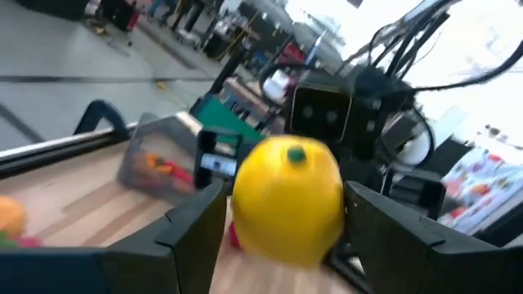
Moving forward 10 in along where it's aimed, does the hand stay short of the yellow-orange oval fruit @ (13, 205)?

No

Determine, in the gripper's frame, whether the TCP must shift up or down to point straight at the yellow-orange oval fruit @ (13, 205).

Down

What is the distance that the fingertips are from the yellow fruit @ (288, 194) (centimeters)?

1.6 cm

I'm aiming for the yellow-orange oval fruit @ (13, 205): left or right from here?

Left

